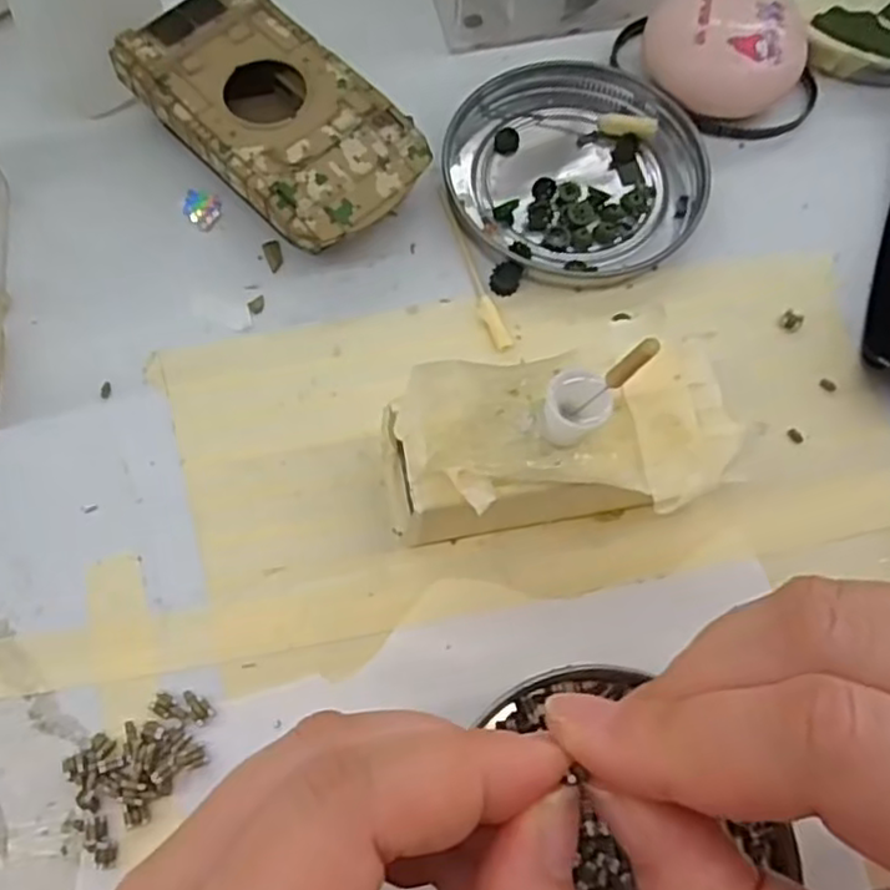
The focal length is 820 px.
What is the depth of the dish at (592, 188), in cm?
25.4
